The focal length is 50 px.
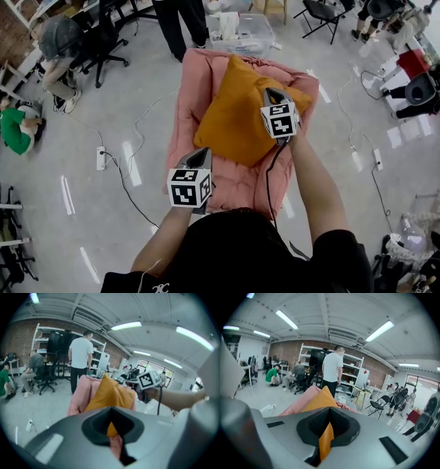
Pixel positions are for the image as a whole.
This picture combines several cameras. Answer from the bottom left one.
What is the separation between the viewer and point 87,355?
3.295ft

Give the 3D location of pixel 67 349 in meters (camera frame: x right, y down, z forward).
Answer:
(-1.462, -1.066, 1.298)

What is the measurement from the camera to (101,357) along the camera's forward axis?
2.50m

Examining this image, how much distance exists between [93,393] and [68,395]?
1.21 metres

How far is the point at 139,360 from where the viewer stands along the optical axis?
4.52 meters

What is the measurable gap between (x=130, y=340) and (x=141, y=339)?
742mm

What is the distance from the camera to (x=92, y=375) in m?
2.60

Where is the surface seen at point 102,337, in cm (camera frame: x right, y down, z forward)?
(-47.5, -263.5, 255.6)

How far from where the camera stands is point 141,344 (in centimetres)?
262.3

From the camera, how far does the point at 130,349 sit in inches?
158.83

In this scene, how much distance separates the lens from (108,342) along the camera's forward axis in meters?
2.94

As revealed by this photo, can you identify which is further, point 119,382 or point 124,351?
point 124,351

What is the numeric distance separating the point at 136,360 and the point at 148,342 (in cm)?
278.9

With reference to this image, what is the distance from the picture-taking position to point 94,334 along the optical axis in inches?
84.96

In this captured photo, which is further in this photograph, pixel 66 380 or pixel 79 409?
pixel 66 380

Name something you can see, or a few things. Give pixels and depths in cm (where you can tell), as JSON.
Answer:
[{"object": "mat", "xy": [80, 392], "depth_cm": 41.4}, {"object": "cushion", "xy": [110, 392]}]

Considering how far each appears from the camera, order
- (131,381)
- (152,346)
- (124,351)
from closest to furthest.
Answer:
(131,381) → (152,346) → (124,351)

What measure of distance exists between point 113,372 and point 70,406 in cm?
365.4
